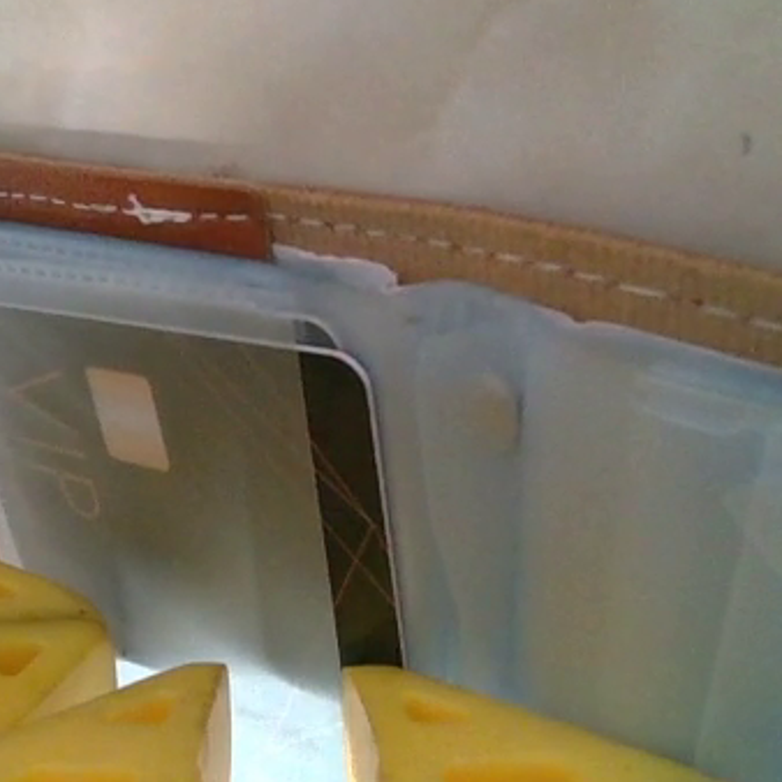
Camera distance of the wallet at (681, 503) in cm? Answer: The distance between the camera and the wallet at (681, 503) comes out to 6.6 centimetres.
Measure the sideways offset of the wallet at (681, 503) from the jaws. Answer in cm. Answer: Measured left/right from the fingertips, the wallet at (681, 503) sits 2.8 centimetres right.
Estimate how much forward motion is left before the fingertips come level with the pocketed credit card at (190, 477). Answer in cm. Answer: Moving straight along its axis, the tool tip reaches the level of the pocketed credit card at (190, 477) after 1.3 centimetres.
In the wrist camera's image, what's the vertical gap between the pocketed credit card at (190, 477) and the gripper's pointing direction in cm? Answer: Viewed through the wrist-mounted camera, the pocketed credit card at (190, 477) is displaced vertically from the gripper's boresight by 2.0 centimetres up.
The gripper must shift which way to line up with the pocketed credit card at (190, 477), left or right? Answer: Horizontally, the pocketed credit card at (190, 477) is offset from the gripper to the left.
